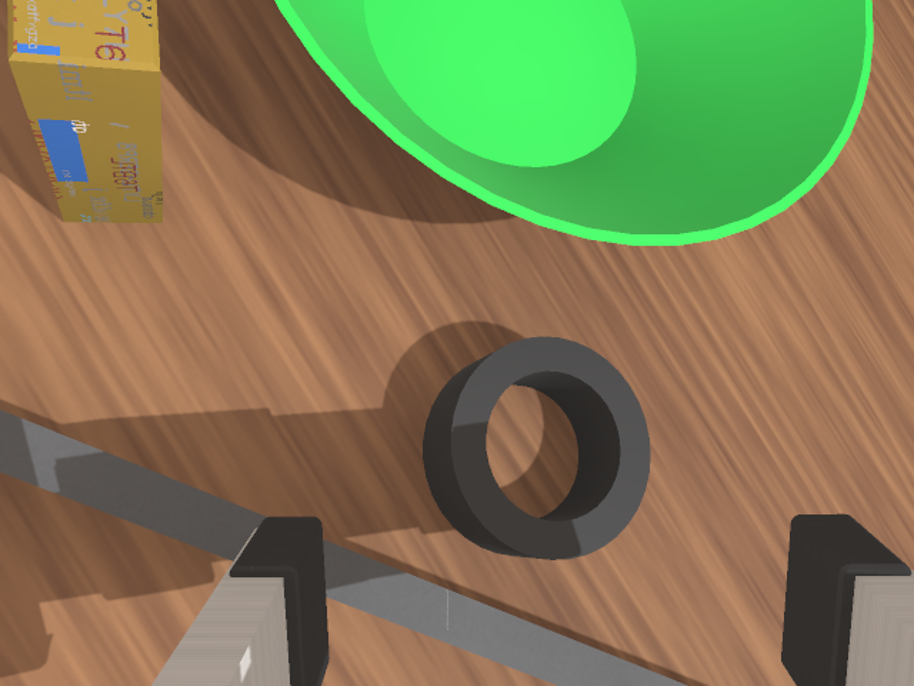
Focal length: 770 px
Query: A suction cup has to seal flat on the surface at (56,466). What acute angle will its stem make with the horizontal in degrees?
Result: ~90°
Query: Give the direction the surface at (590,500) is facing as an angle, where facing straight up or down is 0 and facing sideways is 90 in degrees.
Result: ~89°
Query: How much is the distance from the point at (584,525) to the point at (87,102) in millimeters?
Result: ~121 millimeters
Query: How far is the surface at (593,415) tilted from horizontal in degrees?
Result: ~90°
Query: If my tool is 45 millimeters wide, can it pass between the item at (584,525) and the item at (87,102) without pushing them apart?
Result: Yes
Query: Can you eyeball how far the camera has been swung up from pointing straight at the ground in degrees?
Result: ~24°
